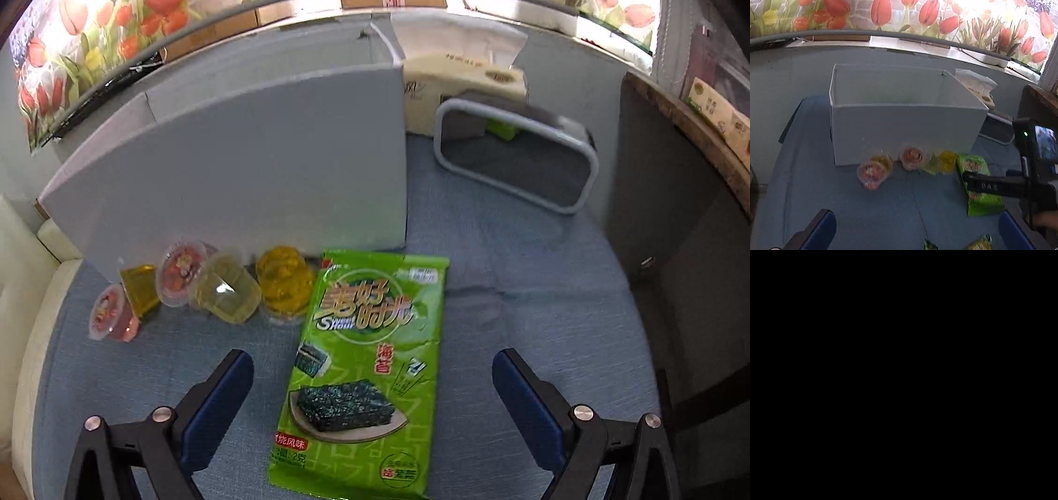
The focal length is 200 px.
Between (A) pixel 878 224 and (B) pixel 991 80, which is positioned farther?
(B) pixel 991 80

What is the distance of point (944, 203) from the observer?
301 millimetres

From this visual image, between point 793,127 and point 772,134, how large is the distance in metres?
0.382

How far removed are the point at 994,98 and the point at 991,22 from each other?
1.056ft

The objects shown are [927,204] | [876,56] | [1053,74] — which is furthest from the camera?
[1053,74]

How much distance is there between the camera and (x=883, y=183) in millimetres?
319

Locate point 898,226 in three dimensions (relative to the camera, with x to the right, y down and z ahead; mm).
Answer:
(-10, 144, 256)

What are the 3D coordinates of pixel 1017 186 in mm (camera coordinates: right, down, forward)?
(135, 70, 197)

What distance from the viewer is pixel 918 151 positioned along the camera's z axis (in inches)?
13.86

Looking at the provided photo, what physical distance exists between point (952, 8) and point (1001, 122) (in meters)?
0.393

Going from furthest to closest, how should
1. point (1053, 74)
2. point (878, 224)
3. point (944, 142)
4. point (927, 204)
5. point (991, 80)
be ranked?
point (1053, 74)
point (991, 80)
point (944, 142)
point (927, 204)
point (878, 224)

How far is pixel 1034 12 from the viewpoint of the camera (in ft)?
1.895

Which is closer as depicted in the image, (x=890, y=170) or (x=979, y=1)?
(x=890, y=170)

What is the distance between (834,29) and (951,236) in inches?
22.93

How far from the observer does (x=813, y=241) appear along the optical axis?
74 mm

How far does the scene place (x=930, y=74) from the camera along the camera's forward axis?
0.509 meters

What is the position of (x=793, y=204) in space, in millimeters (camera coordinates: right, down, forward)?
(-171, 114, 250)

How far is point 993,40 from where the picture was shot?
0.645 meters

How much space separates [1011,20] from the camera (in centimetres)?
59.8

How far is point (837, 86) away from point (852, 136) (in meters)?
0.203

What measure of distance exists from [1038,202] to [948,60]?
575 millimetres

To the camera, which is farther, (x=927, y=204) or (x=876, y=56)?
(x=876, y=56)

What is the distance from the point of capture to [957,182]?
34.6 cm
